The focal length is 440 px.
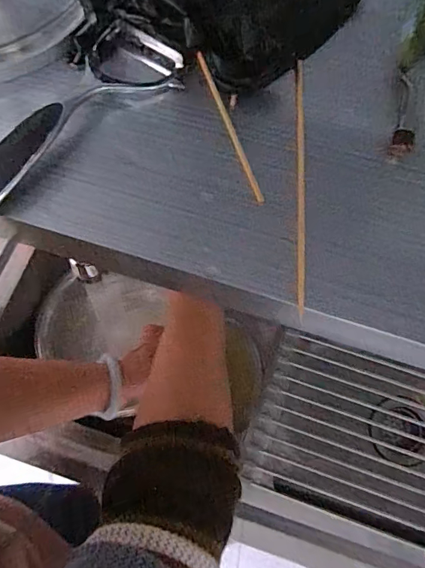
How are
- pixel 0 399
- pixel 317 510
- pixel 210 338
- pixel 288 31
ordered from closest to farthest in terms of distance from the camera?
1. pixel 288 31
2. pixel 0 399
3. pixel 317 510
4. pixel 210 338

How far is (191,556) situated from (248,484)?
262mm

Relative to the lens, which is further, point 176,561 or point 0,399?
point 0,399

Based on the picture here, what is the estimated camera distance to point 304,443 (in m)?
0.549

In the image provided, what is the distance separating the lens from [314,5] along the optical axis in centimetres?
24.3

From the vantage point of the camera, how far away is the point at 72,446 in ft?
1.860

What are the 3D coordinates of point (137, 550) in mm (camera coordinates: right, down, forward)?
(-47, 173, 276)

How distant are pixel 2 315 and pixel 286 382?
0.441 metres

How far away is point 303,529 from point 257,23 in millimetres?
522

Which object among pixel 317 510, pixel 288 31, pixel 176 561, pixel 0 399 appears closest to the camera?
pixel 288 31

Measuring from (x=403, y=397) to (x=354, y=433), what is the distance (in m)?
0.082

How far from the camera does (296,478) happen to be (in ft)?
1.748

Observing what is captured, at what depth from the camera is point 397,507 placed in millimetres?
508

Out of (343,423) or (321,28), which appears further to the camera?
(343,423)

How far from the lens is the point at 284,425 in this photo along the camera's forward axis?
1.826 feet

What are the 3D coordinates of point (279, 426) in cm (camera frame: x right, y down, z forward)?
(8.8, 18.9, 55.6)

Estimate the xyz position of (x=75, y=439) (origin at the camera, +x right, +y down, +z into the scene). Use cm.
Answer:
(-17.5, 20.6, 56.9)

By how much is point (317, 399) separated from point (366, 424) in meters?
0.069

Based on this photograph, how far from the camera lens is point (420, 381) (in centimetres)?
55.8

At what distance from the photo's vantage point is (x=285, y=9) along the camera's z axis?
0.785ft

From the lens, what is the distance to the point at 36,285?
717 millimetres

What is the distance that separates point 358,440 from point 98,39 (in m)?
0.510

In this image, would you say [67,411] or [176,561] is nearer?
[176,561]
